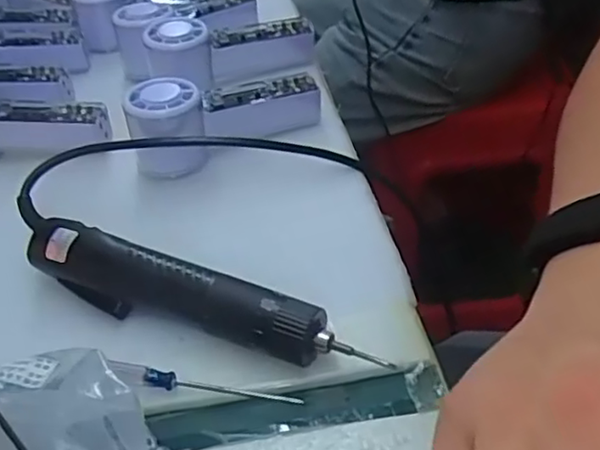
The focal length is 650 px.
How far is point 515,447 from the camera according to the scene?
0.17m

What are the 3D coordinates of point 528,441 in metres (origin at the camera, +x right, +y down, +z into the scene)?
(0.056, 0.053, 0.163)

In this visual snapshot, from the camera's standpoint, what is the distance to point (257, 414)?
0.35 m

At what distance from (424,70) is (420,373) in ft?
1.87

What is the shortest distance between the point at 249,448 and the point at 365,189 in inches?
8.46

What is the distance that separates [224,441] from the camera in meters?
0.34

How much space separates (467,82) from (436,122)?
0.07m

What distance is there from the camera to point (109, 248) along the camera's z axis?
0.39 metres

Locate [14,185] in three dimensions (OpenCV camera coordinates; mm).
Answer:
(-237, -33, 530)

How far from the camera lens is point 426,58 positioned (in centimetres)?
83.8

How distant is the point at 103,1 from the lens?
25.69 inches

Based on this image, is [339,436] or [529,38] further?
[529,38]

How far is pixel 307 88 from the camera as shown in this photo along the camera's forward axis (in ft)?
1.73

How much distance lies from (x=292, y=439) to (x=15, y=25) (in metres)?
0.56

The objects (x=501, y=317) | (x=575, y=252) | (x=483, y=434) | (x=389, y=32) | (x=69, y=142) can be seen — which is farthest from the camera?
(x=501, y=317)

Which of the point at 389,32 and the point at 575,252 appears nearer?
the point at 575,252

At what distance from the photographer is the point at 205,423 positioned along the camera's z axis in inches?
13.67

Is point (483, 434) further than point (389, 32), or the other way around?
point (389, 32)

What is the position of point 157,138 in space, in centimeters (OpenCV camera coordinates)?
(-10.5, -6.3, 47.3)

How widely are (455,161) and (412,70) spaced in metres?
0.16

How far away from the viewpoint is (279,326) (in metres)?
0.35

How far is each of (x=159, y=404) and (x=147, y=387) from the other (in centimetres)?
1.1

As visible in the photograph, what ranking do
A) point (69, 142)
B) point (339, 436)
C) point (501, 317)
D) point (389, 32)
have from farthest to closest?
point (501, 317) > point (389, 32) > point (69, 142) > point (339, 436)
